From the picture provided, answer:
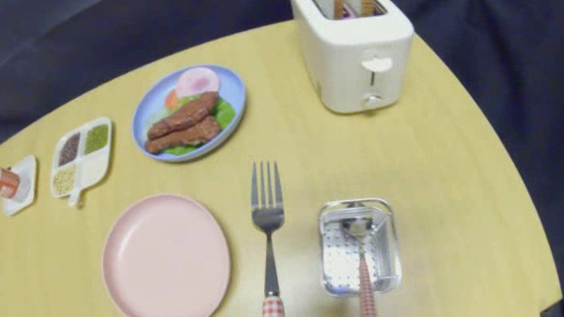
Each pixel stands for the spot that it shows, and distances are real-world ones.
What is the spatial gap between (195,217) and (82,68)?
598 mm

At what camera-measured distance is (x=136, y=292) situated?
347 millimetres

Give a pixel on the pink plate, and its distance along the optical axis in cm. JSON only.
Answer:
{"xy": [165, 261], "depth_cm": 37.0}

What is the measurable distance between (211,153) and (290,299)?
26.8 cm

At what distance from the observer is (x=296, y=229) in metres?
0.38

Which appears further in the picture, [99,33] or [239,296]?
[99,33]

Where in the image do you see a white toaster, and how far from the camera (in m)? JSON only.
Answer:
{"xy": [351, 47], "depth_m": 0.324}

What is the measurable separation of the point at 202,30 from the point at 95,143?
1.340ft

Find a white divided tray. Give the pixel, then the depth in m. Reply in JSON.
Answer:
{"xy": [83, 157], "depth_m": 0.474}

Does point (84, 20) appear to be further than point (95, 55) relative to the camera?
No

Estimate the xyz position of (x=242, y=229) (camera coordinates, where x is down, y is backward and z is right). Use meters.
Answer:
(0.107, -0.386, -0.052)

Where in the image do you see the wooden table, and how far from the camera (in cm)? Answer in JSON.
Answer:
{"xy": [476, 165], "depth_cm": 38.7}

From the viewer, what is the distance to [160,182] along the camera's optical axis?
17.52 inches

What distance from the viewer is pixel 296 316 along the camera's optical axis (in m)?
0.31

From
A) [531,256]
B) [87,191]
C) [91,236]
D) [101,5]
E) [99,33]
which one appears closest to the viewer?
[531,256]

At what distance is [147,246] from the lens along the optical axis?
1.257ft

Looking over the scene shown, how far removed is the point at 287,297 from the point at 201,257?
0.13m

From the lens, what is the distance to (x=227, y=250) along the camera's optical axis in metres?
0.35

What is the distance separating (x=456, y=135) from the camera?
419mm

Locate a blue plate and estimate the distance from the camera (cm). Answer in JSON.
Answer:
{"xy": [189, 112], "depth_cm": 45.1}

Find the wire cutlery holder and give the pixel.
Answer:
(340,263)

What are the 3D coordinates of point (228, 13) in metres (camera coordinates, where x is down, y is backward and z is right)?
(-0.415, -0.658, -0.129)

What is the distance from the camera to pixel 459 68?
846 mm
